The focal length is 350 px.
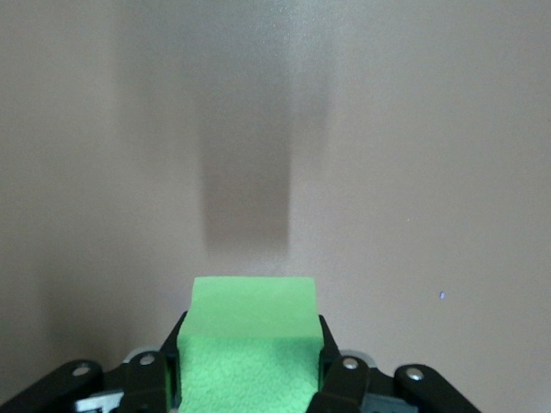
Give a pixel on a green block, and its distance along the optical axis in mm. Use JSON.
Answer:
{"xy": [248, 351], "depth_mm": 123}

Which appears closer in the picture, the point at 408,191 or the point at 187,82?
the point at 187,82

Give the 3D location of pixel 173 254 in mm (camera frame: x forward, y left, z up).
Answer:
(266, 79, -37)

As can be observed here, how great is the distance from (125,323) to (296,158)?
18.9 centimetres

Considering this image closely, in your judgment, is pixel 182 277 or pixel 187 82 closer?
pixel 187 82

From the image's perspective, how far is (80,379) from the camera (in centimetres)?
10.3

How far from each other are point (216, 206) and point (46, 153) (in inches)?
5.00

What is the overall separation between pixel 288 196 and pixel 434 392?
17.8 cm

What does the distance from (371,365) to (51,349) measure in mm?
274

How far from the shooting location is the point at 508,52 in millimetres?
247

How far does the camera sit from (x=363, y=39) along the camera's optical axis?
24.1 centimetres

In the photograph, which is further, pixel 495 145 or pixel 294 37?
pixel 495 145

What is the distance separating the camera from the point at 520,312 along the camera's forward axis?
0.948 ft

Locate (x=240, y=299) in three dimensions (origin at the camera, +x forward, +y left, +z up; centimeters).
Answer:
(15.0, 1.5, -4.0)

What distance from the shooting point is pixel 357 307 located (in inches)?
11.09

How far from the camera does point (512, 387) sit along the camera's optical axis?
304mm

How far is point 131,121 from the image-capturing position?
246mm

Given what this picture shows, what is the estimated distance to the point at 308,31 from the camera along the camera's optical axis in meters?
0.239
